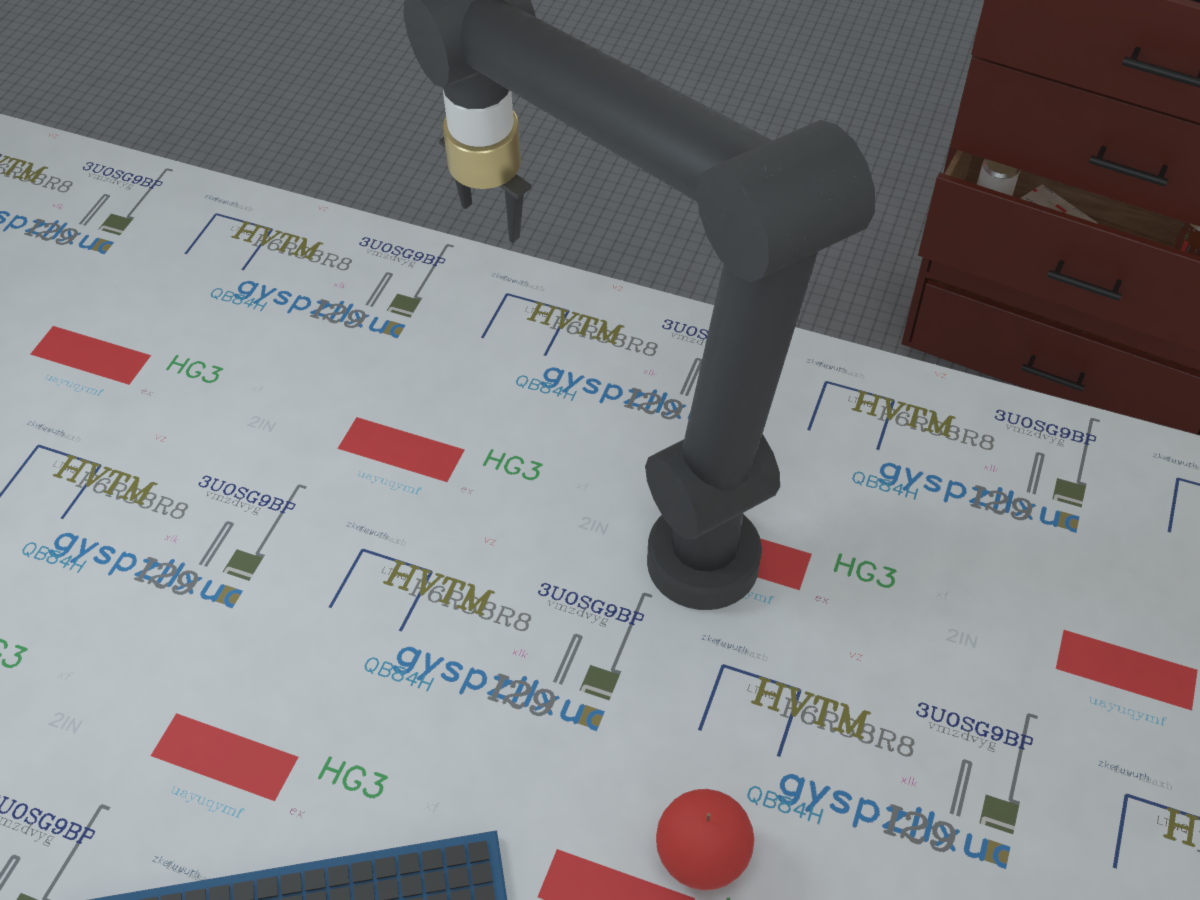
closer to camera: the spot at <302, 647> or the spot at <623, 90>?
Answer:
The spot at <623, 90> is nearer the lens.
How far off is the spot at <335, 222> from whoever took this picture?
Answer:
It's 1693 millimeters away.
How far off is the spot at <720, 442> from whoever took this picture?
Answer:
1197 millimeters or so.
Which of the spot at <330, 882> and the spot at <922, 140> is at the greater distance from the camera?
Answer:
Farther: the spot at <922, 140>
